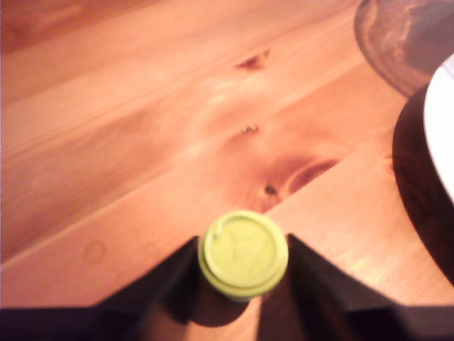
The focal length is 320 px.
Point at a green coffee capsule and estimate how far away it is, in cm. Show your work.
Position in the image: (243, 253)
Opposite edges: (209, 225), (276, 283)
Apparent size = sqrt((276 - 209)**2 + (283 - 225)**2) = 89 px
Actual size ~ 2.9 cm
Distance = focal length * actual size / apparent size = 320 * 2.9 / 89 = 10.4 cm
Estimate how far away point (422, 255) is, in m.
0.14
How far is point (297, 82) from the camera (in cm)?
20.3
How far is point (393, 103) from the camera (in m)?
0.19
